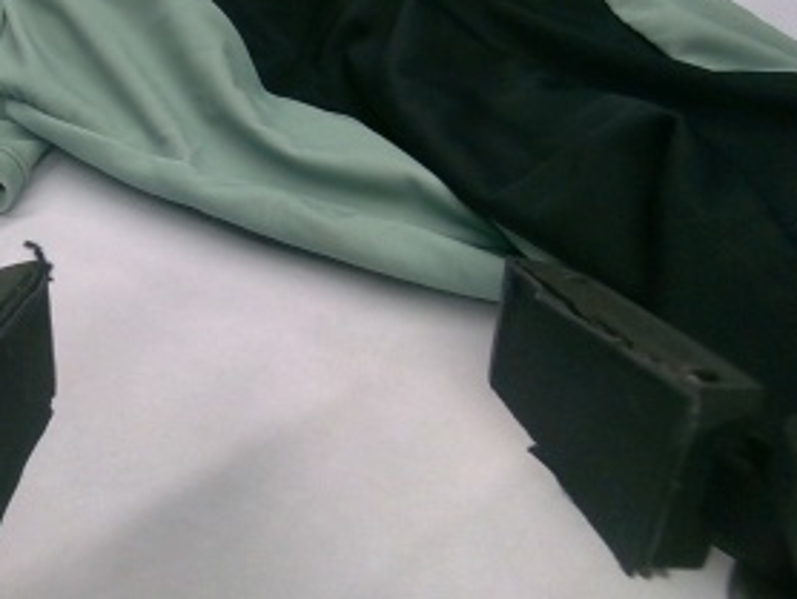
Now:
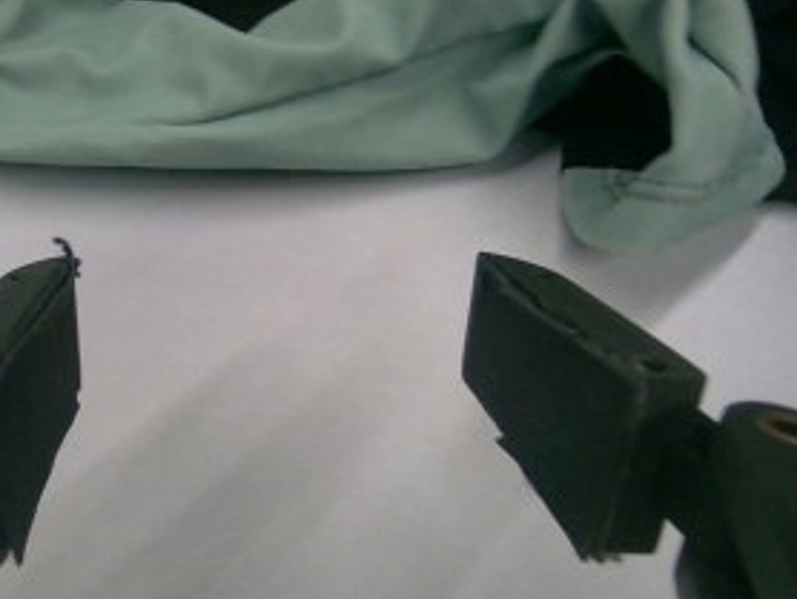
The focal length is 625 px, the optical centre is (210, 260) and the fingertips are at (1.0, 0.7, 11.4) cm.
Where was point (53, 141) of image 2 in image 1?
[252, 197]
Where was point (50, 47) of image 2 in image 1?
[254, 119]
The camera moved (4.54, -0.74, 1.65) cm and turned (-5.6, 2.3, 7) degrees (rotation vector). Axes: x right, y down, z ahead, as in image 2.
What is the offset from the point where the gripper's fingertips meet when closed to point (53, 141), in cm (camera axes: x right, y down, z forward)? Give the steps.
In image 1: (252, 197)
Lens distortion: small
With the camera's turn undone = (252, 197) rotated by (5.6, -2.3, -7) degrees = (215, 132)
Parallax in x = 215 - 53 = 162 px
Pixels from centre = 215 - 210 = 5 px
Depth = (focal length * move right - pixels from centre * move ahead) / parallax = (625 * 4.54 - 5 * 1.65) / 162 = (2837.5 - 8.25) / 162 = 2829.25 / 162 = 17.5 cm
Right of the camera = (x - centre x) * depth / focal length = (53 - 210) * 17.5 / 625 = -4.4 cm
Down from the camera = (y - centre y) * depth / focal length = (141 - 260) * 17.5 / 625 = -3.3 cm
Offset = (right, down, depth) - fingertips = (-4.4, -3.3, 17.5) - (1.0, 0.7, 11.4) = (-5.4, -4.0, 6.1) cm
Between the fingers? no
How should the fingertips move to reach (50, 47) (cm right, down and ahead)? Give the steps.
In image 1: (254, 119)
Lens distortion: small
With the camera's turn undone = (254, 119) rotated by (5.6, -2.3, -7) degrees = (208, 51)
Parallax in x = 208 - 50 = 158 px
Pixels from centre = 208 - 210 = -2 px
Depth = (focal length * move right - pixels from centre * move ahead) / parallax = (625 * 4.54 - (-2) * 1.65) / 158 = (2837.5 - (-3.3)) / 158 = 2840.8 / 158 = 18.0 cm
Right of the camera = (x - centre x) * depth / focal length = (50 - 210) * 18.0 / 625 = -4.6 cm
Down from the camera = (y - centre y) * depth / focal length = (47 - 260) * 18.0 / 625 = -6.1 cm
Offset = (right, down, depth) - fingertips = (-4.6, -6.1, 18.0) - (1.0, 0.7, 11.4) = (-5.6, -6.8, 6.6) cm
Between the fingers? no
